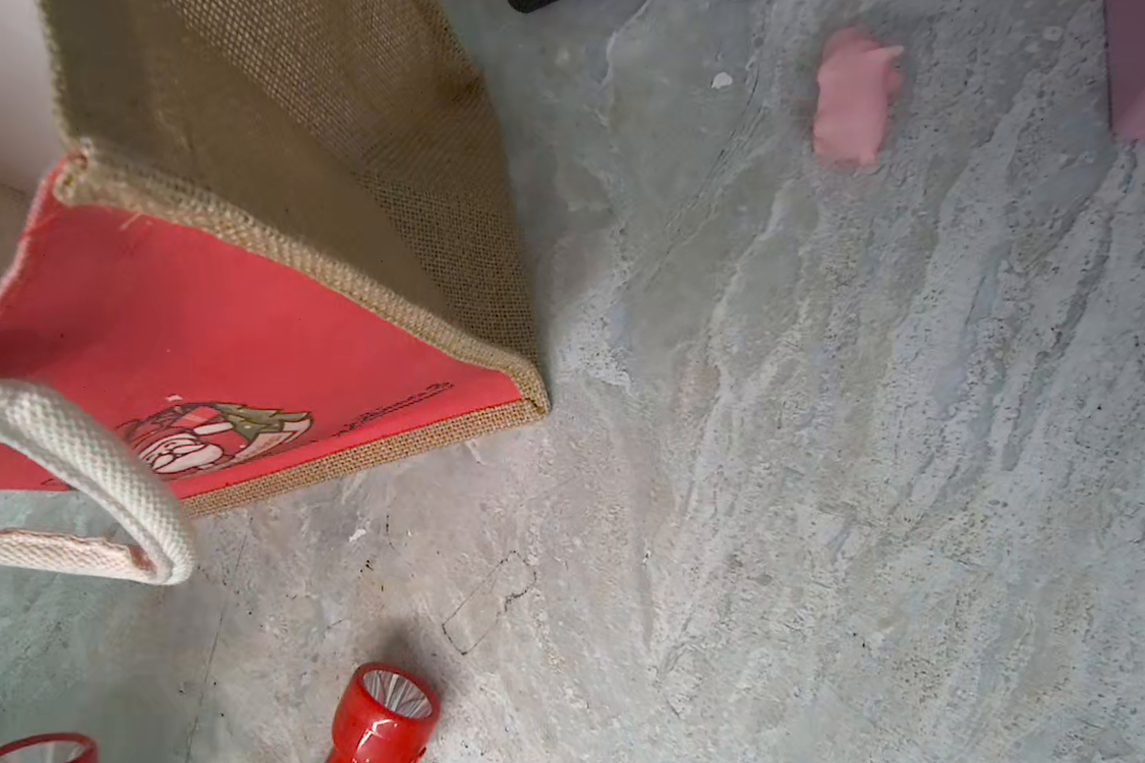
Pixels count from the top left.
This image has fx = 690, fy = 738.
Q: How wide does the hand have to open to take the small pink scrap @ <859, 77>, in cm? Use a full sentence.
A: A gripper closing on the small pink scrap @ <859, 77> needs an opening of about 2.8 centimeters.
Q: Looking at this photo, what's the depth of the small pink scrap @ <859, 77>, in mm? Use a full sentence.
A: Looking through the camera, the small pink scrap @ <859, 77> is about 269 millimeters away.
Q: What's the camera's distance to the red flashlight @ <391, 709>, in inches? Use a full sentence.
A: From the viewpoint of this photo, the red flashlight @ <391, 709> is 12.0 inches away.
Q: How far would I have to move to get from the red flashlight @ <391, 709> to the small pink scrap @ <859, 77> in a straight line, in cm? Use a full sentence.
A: distance from the red flashlight @ <391, 709> to the small pink scrap @ <859, 77> is roughly 30.9 centimeters
